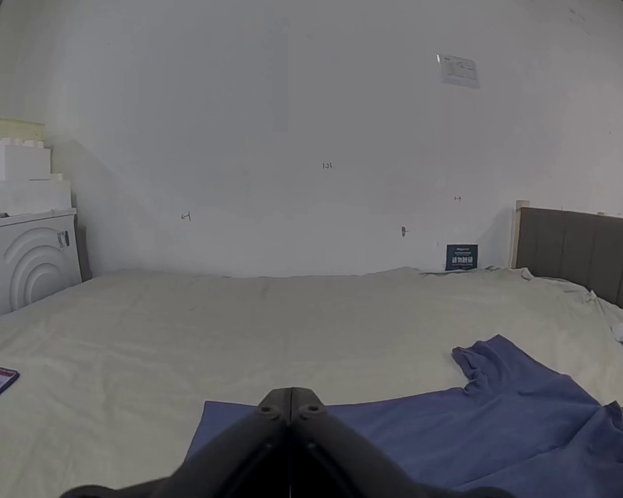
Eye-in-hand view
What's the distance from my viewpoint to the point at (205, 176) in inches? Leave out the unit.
47.3
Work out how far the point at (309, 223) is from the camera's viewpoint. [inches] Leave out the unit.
48.8
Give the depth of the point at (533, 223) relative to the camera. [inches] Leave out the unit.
40.8
